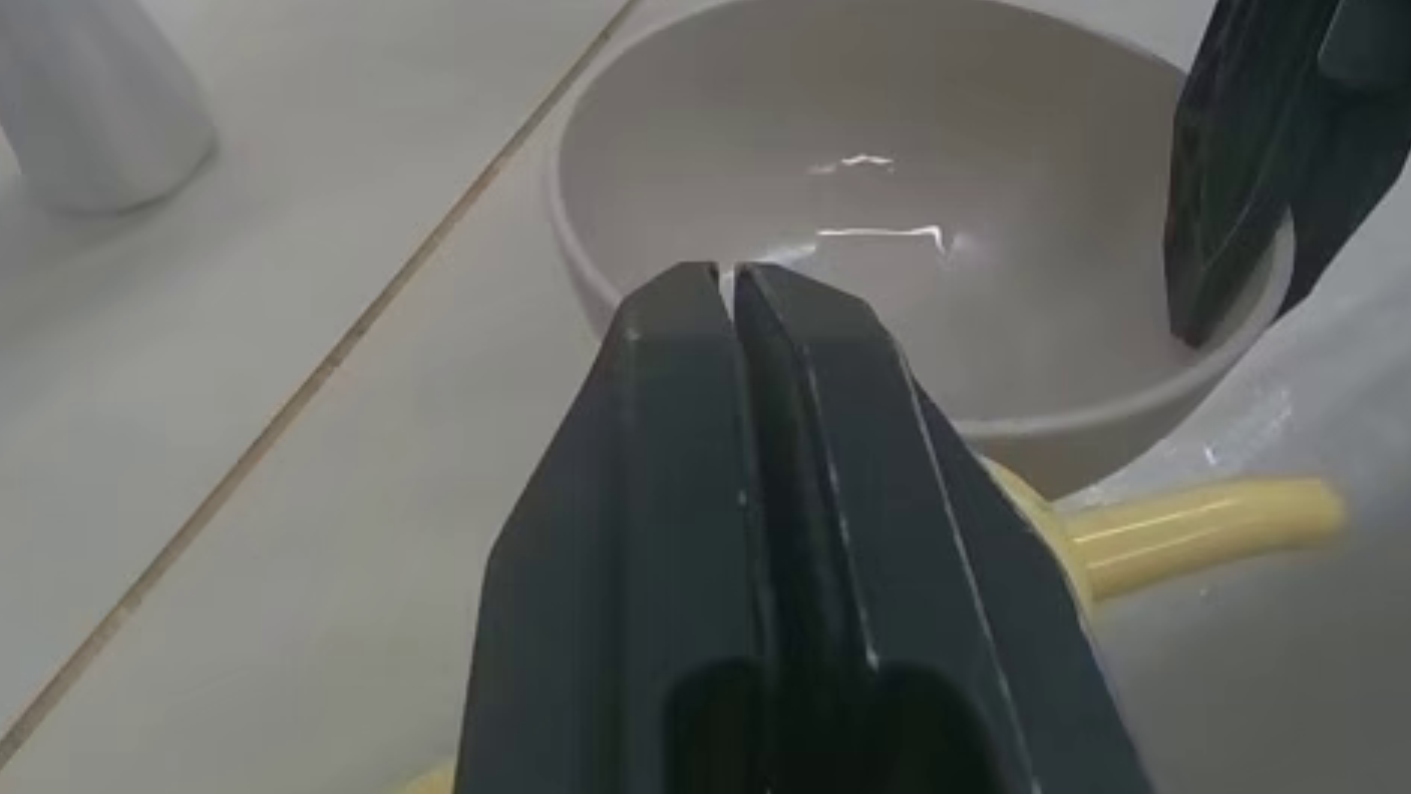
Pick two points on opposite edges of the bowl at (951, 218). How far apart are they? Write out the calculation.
Actual size ≈ 13.2 cm
Edge pixels: (587, 81), (1260, 334)
Size in pixels = √((1260 - 587)² + (334 - 81)²) = 719 px
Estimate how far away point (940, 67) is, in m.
0.258
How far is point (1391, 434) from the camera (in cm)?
31.4
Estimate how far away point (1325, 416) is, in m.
0.318
